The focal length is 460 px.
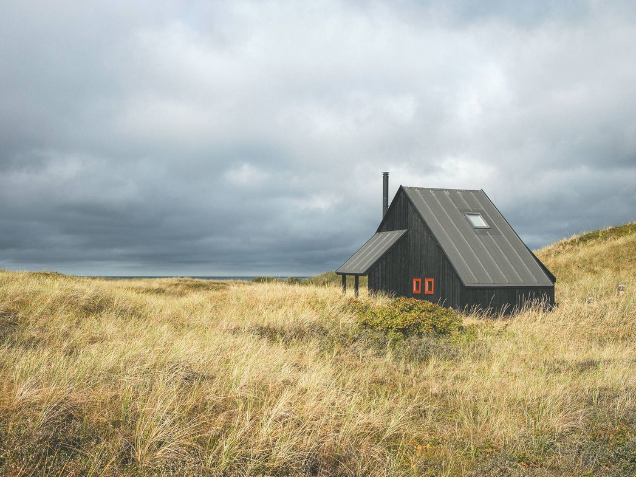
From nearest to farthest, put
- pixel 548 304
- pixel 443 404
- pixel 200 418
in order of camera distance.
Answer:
pixel 200 418 < pixel 443 404 < pixel 548 304

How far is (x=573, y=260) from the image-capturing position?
34.6 m

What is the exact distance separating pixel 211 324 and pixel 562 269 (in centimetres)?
2959

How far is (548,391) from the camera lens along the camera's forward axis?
26.6 feet

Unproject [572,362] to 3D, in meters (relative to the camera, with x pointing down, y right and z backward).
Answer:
(3.02, 6.19, -10.92)

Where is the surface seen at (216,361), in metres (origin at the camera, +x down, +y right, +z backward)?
(2.13, -1.75, -8.14)

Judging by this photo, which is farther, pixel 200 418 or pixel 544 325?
pixel 544 325

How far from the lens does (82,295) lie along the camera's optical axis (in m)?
14.5

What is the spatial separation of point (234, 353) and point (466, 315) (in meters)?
12.7

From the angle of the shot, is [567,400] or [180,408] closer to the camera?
[180,408]

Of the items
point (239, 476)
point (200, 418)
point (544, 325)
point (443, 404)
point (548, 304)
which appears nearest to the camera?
point (239, 476)

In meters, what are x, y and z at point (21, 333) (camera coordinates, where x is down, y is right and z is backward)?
(1.93, -5.97, -9.70)

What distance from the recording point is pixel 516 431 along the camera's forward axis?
248 inches

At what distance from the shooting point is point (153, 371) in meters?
7.06

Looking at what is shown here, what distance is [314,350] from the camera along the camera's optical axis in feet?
33.8

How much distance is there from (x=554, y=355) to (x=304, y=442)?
368 inches

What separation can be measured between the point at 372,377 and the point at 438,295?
12225 mm

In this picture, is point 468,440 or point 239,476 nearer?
point 239,476

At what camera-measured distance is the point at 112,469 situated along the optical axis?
15.5 ft

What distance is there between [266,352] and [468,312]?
38.9 feet

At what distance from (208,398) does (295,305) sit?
32.4 ft

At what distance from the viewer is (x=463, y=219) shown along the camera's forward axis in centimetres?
2271

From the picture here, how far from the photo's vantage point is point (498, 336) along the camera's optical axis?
14230mm
